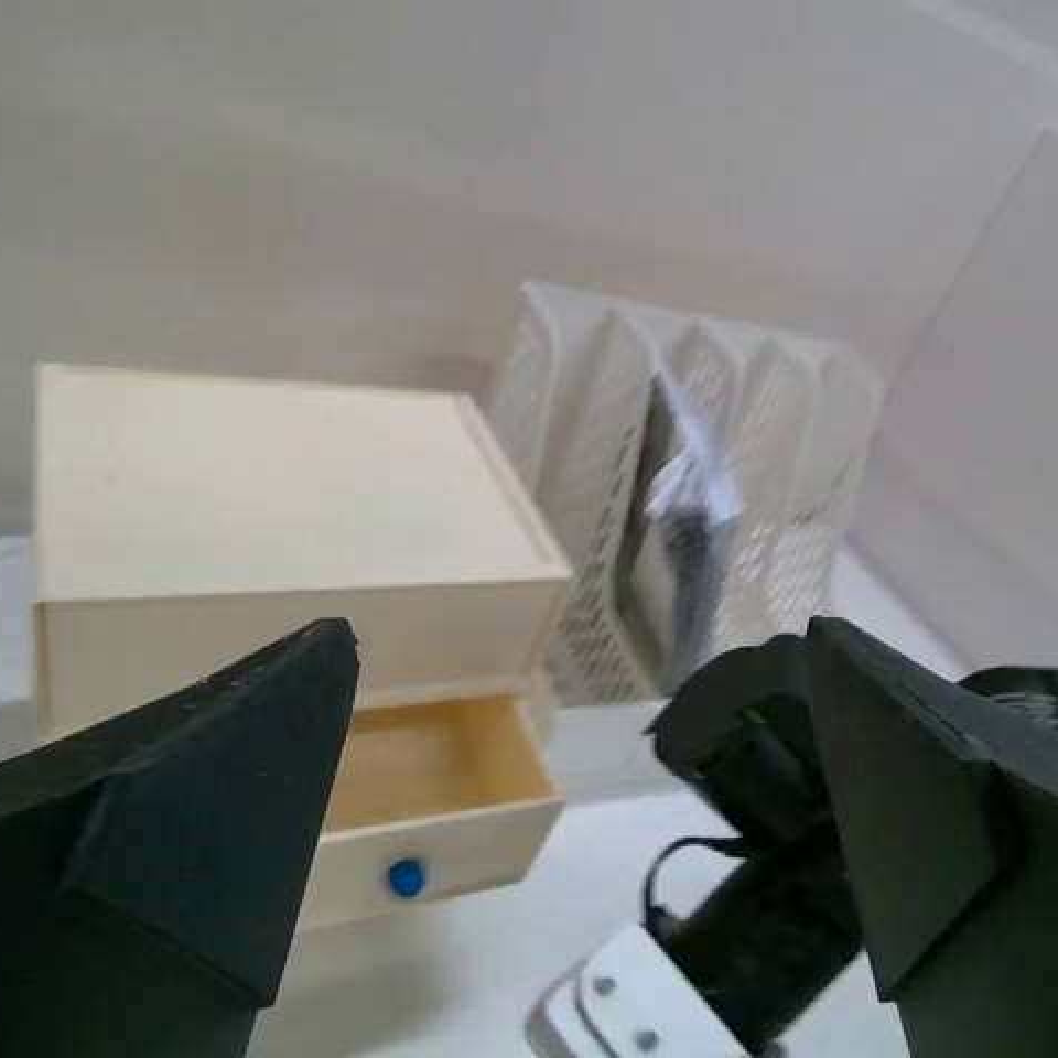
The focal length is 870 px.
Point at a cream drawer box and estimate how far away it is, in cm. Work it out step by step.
Location: (217, 512)
Edge pixels: (38, 551), (558, 551)
Apparent size = 558 - 38 = 520 px
Real size ≈ 22.3 cm
Distance from the camera = focal length * real size / apparent size = 870 * 22.3 / 520 = 37.3 cm
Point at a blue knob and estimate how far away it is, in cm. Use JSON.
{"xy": [408, 876], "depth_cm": 40.2}
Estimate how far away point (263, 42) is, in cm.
52.8
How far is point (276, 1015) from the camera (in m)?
0.45
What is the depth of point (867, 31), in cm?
70.1
